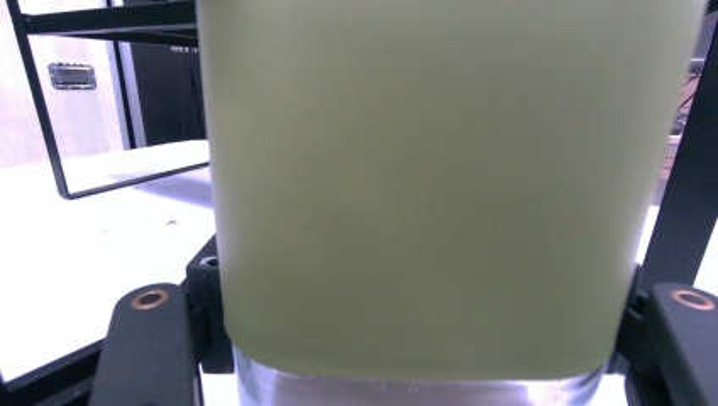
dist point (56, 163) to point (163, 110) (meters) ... 1.713
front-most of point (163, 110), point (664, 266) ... point (664, 266)
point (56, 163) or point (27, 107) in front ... point (56, 163)
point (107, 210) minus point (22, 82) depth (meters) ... -1.117
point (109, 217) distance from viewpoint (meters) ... 0.291
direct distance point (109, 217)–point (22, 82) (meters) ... 1.652
